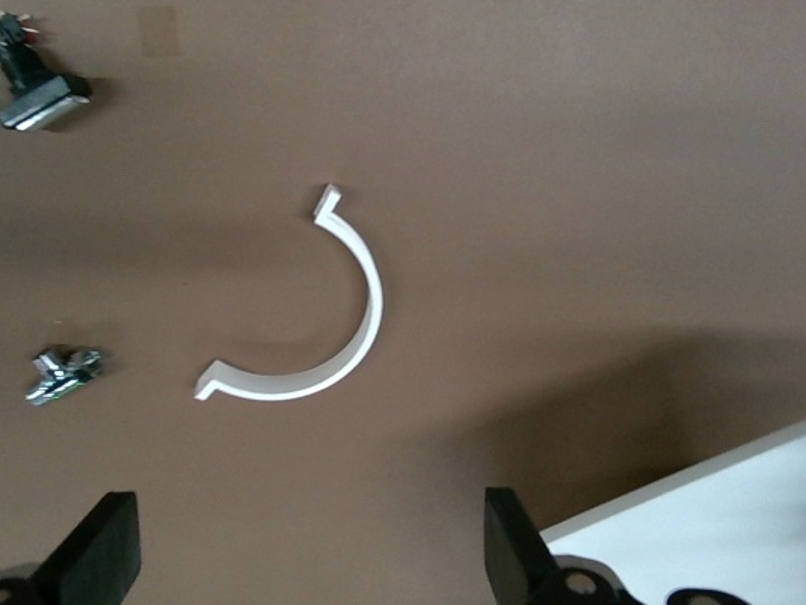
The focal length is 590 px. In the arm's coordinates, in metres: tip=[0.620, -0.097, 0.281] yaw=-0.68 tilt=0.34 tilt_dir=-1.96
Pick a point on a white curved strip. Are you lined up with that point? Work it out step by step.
White curved strip: at (358, 341)
Going straight down, the gripper lands at: (296, 210)
Gap right in the image ≈ 0.042 m
Gap up in the image ≈ -0.105 m
Image right, in the arm's axes = (cos(yaw), sin(yaw)) = (cos(-0.68), sin(-0.68)) = (0.778, -0.629)
Image up, in the arm's axes = (-sin(yaw), cos(yaw)) = (0.629, 0.778)
Move = gap right × image right + gap up × image up = 0.042 × (0.778, -0.629) + (-0.105) × (0.629, 0.778) = (-0.033, -0.108) m
Goal = tip + move = (0.620, -0.097) + (-0.033, -0.108) = (0.587, -0.205) m
Length of the move = √((-0.033)² + (-0.108)²) = 0.113 m
Lined up (within 0.02 m)? 0.113 ≥ 0.02, so no
